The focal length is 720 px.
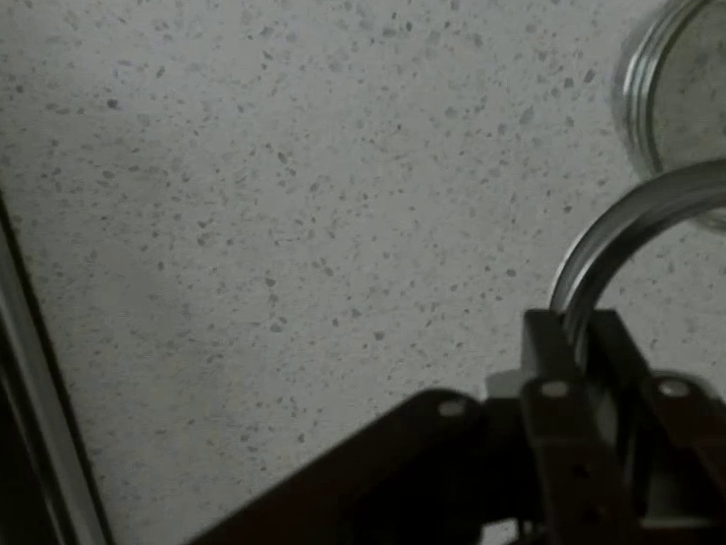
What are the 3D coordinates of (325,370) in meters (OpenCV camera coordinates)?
(-0.016, 0.043, 0.319)

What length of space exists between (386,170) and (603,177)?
8.7 cm

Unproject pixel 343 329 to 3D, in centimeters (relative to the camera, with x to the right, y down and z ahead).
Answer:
(-0.8, 2.4, 31.2)

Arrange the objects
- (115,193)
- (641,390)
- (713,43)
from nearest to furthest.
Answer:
(641,390) < (713,43) < (115,193)

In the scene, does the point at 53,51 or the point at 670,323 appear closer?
the point at 53,51

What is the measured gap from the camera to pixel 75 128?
290 mm

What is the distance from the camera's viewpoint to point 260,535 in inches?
3.62

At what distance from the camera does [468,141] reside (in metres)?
0.281

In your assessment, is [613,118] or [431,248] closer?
[613,118]

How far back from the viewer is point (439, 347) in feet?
1.024

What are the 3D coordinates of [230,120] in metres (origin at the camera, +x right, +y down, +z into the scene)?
(-0.050, -0.058, 0.285)

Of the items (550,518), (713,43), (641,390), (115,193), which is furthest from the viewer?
(115,193)

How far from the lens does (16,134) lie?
29.2 cm

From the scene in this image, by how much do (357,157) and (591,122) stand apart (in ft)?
0.306

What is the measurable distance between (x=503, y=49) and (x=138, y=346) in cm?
19.5

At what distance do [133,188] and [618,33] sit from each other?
0.197 metres

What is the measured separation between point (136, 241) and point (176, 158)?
0.039 m

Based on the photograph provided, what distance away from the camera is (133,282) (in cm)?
31.0

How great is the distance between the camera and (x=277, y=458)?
0.336 metres

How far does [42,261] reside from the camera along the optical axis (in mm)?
309

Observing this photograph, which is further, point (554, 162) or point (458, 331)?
point (458, 331)

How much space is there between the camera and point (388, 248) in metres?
0.298

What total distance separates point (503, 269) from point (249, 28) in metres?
0.136
